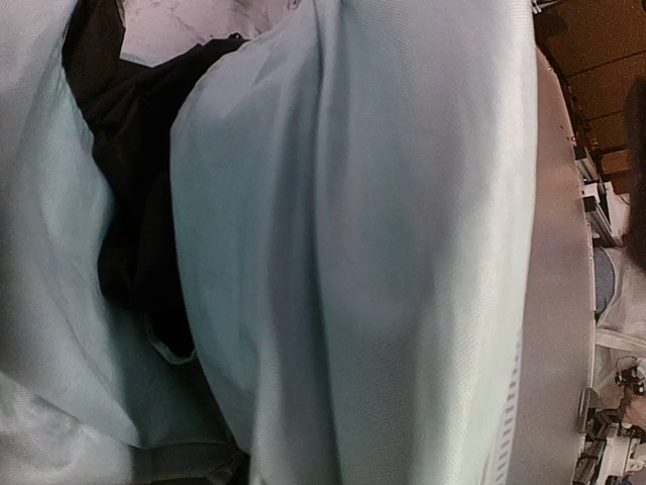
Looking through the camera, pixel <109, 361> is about 9cm away.
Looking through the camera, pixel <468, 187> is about 5cm away.
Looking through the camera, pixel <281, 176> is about 6cm away.
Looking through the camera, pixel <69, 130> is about 8cm away.
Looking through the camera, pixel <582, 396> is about 43cm away.
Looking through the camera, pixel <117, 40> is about 9cm away.
